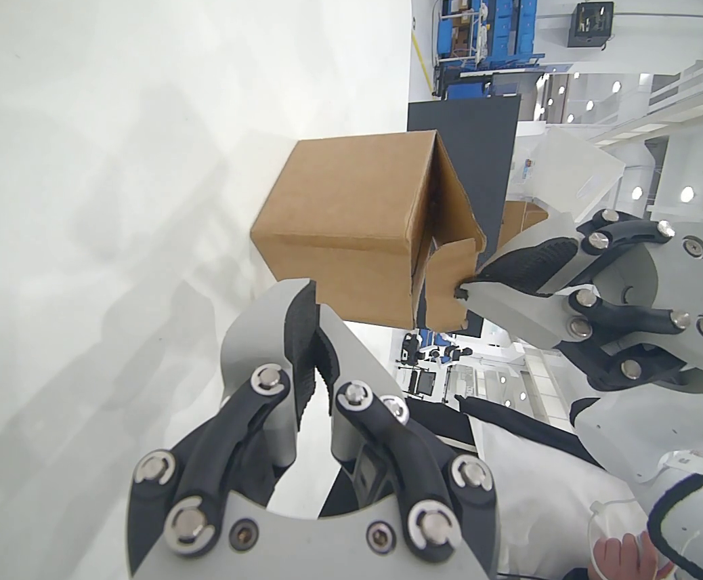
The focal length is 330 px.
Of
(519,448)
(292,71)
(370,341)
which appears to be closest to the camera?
(292,71)

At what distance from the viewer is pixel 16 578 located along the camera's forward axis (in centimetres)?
6.7

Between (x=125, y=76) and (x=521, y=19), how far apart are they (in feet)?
24.328

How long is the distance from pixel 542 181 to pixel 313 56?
3.549ft

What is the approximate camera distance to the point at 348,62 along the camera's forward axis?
0.273 metres

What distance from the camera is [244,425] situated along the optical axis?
0.074 m

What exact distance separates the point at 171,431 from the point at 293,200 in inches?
4.97

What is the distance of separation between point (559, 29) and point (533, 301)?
7624 mm

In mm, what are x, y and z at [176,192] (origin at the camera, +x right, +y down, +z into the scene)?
(-66, -37, 117)

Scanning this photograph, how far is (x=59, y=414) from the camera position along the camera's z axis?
0.263 ft

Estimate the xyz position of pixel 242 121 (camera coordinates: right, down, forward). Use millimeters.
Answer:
(-52, -81, 152)

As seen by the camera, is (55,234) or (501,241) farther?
(501,241)

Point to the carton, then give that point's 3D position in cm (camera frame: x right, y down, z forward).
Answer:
[349,220], at (-0.1, -3.3, 15.8)

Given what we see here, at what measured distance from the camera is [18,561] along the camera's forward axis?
0.068 metres

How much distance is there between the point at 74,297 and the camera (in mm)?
84

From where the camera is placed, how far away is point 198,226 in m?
0.130

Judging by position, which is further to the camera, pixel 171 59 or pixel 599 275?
pixel 599 275

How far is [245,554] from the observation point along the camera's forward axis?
0.167ft
